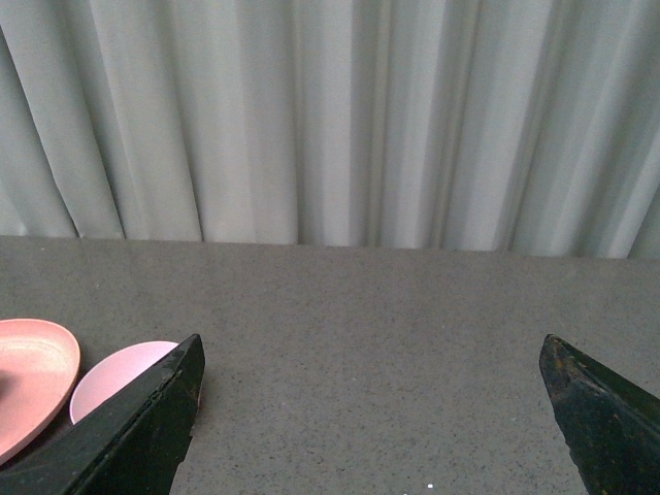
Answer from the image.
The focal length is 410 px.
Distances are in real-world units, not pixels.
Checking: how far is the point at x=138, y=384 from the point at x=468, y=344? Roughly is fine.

20 inches

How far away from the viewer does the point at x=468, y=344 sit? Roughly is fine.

21 inches

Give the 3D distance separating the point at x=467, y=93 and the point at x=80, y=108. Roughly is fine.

24 inches

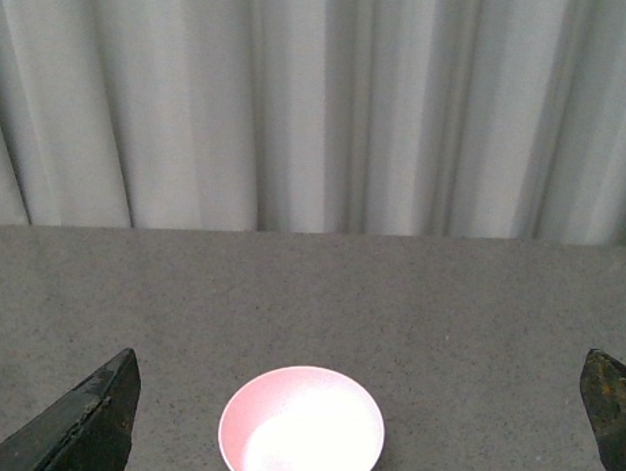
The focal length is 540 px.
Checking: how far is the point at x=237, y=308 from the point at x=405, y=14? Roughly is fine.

15 inches

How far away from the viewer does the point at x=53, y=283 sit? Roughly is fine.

25 inches

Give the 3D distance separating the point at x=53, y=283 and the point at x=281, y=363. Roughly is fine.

12 inches

